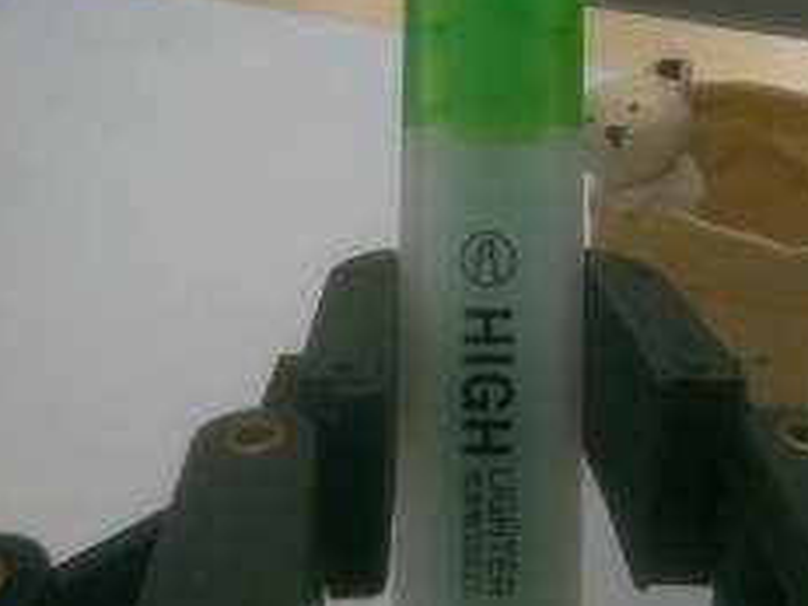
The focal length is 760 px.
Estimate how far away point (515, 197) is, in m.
0.082
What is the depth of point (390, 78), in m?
0.391
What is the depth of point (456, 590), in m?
0.082
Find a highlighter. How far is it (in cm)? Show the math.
Pixel: (487, 597)
Opposite edges: (403, 262), (577, 263)
Size in the image = √((577 - 403)² + (263 - 262)²) = 174 px
Real size ≈ 1.9 cm
Distance from the camera = focal length · real size / size in the image = 760 · 1.9 / 174 = 8.3 cm
